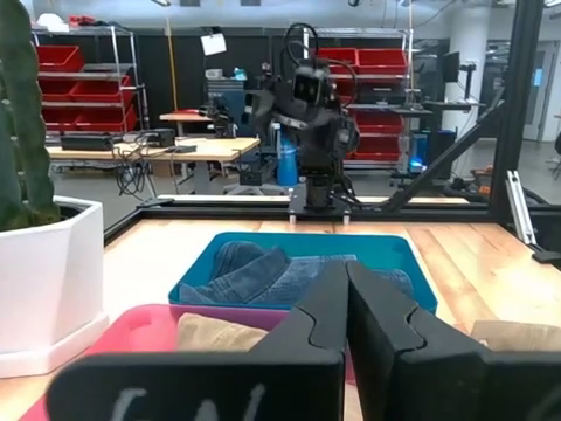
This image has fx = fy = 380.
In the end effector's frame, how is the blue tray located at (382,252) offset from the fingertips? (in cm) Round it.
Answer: Go 8 cm right, 17 cm down and 36 cm forward.
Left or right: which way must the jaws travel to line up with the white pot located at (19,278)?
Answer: Looks like left.
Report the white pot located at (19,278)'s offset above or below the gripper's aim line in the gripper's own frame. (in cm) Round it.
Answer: Shift 11 cm down.
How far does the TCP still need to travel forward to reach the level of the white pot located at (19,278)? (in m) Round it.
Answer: That'd be 0.19 m.
